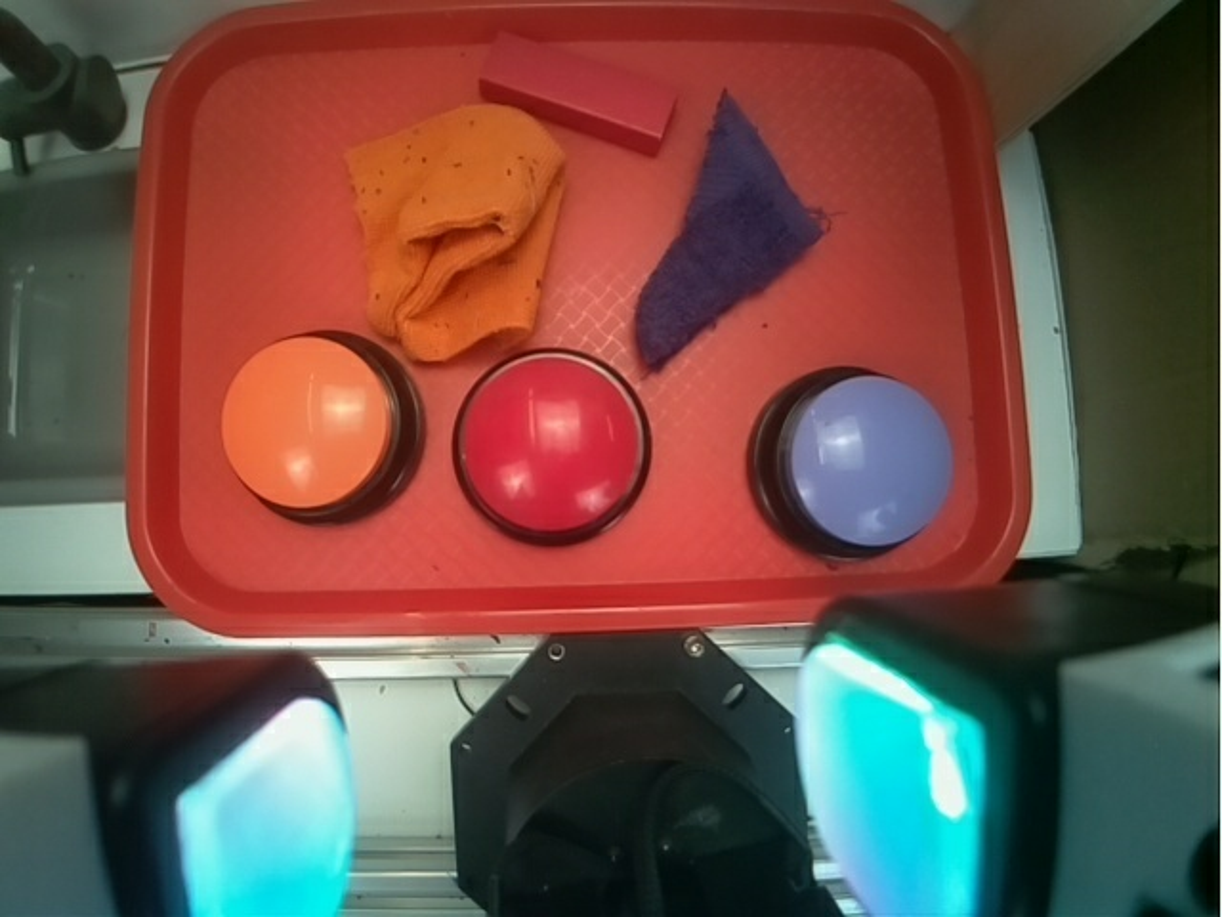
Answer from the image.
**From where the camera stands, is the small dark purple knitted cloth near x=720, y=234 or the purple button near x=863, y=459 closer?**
The purple button.

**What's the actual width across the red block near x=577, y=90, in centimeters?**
3.7 cm.

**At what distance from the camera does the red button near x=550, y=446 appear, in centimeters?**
27.6 cm.

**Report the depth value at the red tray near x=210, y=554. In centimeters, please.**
30.4 cm.

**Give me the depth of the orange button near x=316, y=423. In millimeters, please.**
270 mm.

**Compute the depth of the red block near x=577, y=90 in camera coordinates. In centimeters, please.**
30.8 cm.

